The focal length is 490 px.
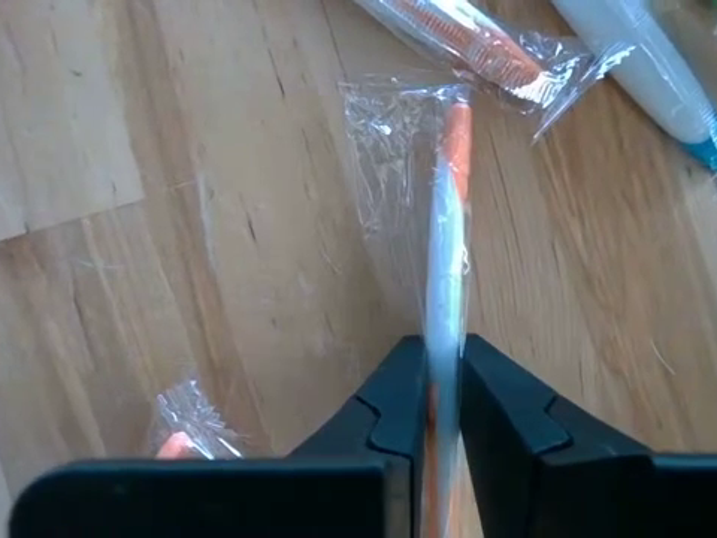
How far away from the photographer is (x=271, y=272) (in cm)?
10.8

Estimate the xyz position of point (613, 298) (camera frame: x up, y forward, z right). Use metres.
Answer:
(-0.007, 0.109, 0.060)

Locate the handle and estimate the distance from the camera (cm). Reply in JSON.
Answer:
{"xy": [438, 351], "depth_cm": 10.1}

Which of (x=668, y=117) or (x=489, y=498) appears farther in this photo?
(x=668, y=117)

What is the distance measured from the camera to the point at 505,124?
110 millimetres

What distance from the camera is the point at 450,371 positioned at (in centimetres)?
10.1

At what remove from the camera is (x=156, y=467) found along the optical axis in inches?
1.43

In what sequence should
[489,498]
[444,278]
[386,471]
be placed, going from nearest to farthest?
[386,471] < [489,498] < [444,278]

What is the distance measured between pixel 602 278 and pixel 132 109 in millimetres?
112

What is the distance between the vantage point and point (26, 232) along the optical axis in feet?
0.351

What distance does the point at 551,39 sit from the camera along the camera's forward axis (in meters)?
0.111

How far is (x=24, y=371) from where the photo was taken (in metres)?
0.105

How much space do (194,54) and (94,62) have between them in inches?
0.83

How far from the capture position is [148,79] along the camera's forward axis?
11.0cm

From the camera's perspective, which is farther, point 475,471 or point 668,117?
point 668,117

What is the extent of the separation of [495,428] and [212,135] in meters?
0.083

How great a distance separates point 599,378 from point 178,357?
3.69 inches

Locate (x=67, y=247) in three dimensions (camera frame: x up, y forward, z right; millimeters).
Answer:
(5, 107, -60)
